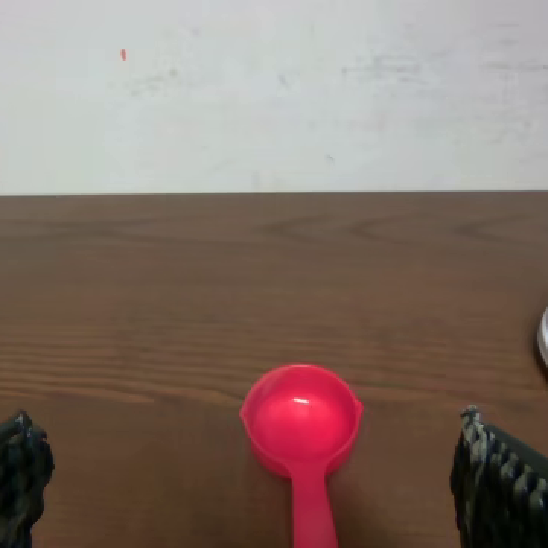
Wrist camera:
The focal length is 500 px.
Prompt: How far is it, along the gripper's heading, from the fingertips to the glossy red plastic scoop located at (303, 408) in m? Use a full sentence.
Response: The remaining forward travel before the fingers are even with the glossy red plastic scoop located at (303, 408) is 0.156 m.

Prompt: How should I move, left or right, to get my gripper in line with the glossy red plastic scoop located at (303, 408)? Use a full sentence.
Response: The side of the gripper that the glossy red plastic scoop located at (303, 408) is on is the right.

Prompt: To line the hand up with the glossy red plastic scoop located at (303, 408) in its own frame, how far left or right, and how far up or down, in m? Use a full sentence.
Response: The alignment correction needed for the glossy red plastic scoop located at (303, 408) in the tool frame is 0.029 m right and 0.126 m down.

